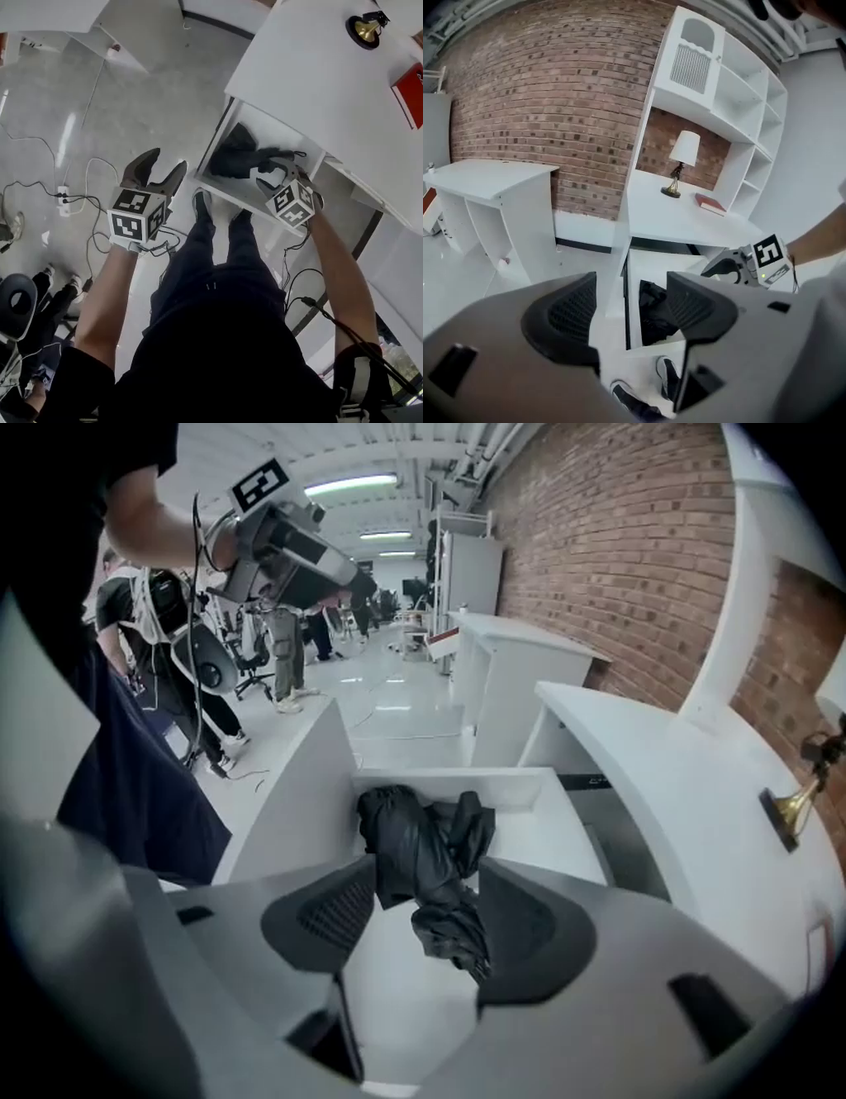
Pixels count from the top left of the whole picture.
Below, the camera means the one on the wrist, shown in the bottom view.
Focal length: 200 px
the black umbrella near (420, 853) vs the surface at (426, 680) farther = surface at (426, 680)
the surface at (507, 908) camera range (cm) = 7.6
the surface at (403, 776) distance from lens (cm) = 26.7
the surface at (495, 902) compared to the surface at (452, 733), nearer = surface at (495, 902)
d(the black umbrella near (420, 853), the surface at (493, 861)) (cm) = 12.2
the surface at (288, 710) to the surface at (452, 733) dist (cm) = 148.7
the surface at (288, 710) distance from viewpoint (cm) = 157.7
